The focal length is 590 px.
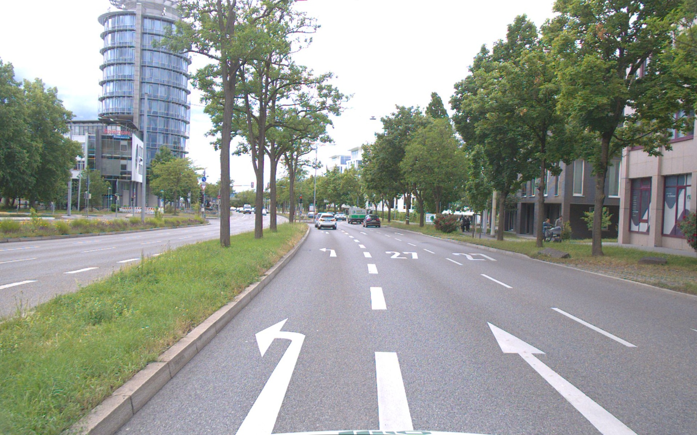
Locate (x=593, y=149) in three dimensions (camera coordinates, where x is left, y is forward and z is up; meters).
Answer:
(-9.43, 23.11, 2.41)

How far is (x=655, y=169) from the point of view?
30.9 meters

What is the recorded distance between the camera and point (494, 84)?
27092 mm

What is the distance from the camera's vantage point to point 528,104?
81.9ft

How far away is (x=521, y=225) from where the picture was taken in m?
56.8

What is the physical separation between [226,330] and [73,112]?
69771 millimetres

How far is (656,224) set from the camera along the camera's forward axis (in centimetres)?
3072

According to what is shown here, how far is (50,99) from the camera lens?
6488cm

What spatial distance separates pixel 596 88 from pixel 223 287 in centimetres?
1409

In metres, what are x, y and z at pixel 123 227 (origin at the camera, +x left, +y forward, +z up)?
(16.49, 41.85, -0.90)

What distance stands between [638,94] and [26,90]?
64.8 metres

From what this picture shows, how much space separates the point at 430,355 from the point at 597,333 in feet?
9.09

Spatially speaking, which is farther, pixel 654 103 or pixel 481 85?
pixel 481 85

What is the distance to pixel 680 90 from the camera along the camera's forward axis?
1780cm

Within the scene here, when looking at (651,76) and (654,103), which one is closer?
(654,103)

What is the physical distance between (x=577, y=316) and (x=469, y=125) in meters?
24.0

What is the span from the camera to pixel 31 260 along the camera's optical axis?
1736cm

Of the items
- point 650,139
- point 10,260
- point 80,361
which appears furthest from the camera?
point 650,139

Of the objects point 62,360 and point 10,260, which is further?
point 10,260

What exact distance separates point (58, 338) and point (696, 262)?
1962 centimetres

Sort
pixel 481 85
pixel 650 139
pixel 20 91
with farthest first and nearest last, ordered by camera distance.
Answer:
pixel 20 91 > pixel 481 85 > pixel 650 139

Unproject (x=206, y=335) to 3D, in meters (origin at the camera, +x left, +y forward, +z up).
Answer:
(1.71, 6.76, -1.34)

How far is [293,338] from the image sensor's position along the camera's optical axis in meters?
6.98
